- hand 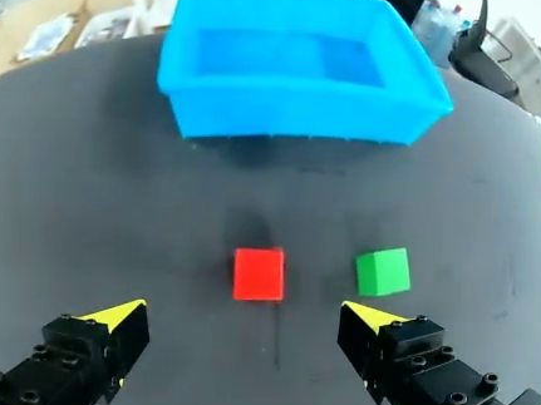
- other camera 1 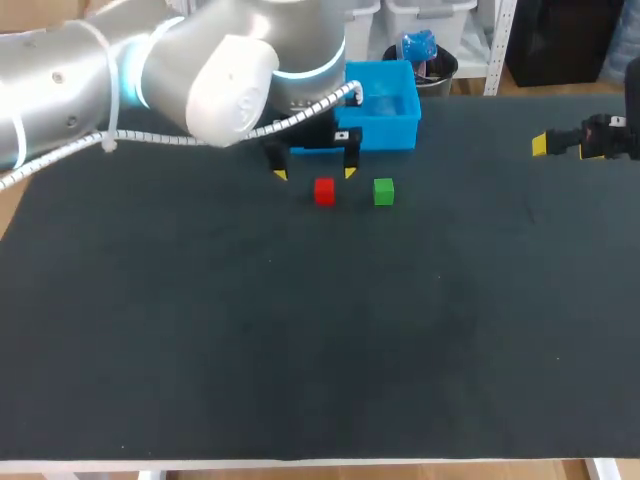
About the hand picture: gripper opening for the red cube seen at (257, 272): 3.1 cm
